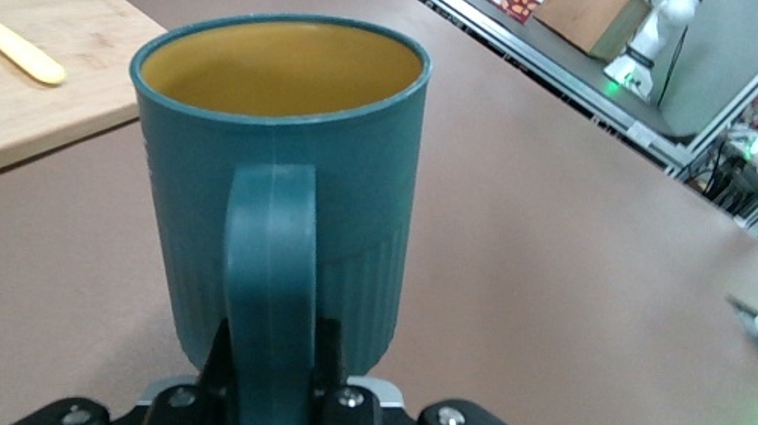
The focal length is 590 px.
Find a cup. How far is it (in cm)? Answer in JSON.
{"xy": [283, 120], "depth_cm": 12.6}
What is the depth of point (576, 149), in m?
1.041
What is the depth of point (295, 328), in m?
0.118
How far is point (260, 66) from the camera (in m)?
0.191
